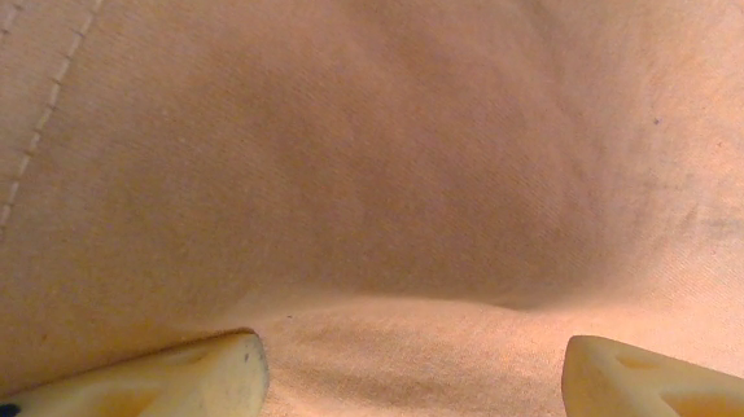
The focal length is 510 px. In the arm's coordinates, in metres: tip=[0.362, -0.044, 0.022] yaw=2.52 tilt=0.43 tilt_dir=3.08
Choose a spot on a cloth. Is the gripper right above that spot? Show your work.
Cloth: at (419, 119)
Going straight down, the gripper lands at: (395, 335)
Offset right in the picture ≈ 0.004 m
Offset up in the picture ≈ 0.042 m
Picture right, in the arm's axes = (cos(yaw), sin(yaw)) = (cos(2.52), sin(2.52)) = (-0.813, 0.582)
Picture up, in the arm's axes = (-sin(yaw), cos(yaw)) = (-0.582, -0.813)
Move = offset right · picture right + offset up · picture up = 0.004 · (-0.813, 0.582) + 0.042 · (-0.582, -0.813) = (-0.028, -0.032) m
Goal = tip + move = (0.362, -0.044) + (-0.028, -0.032) = (0.334, -0.076) m
Length of the move = √((-0.028)² + (-0.032)²) = 0.043 m
Lined up (within 0.02 m)? 0.043 ≥ 0.02, so no
